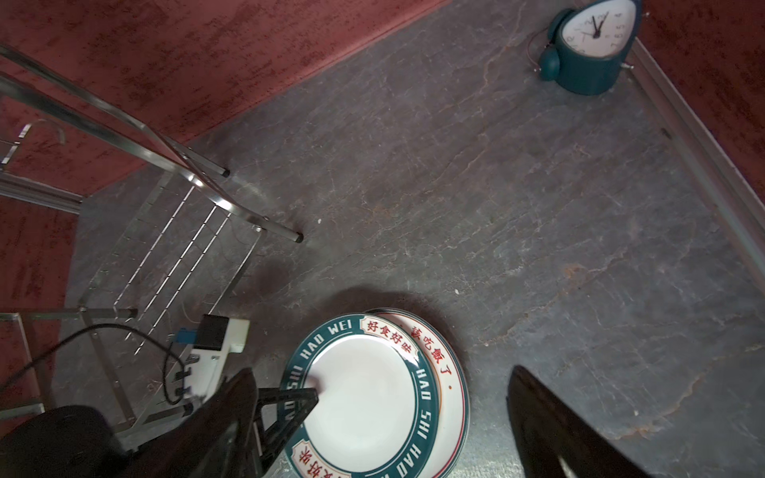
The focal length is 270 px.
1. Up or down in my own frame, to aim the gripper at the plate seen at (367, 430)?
Down.
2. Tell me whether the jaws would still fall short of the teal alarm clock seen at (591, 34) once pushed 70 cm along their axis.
No.
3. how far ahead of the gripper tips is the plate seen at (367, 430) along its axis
About 0.117 m.
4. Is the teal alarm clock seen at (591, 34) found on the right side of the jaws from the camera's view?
Yes.
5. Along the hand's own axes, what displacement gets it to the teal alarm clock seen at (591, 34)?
Right by 0.248 m / up by 0.139 m / forward by 0.305 m.
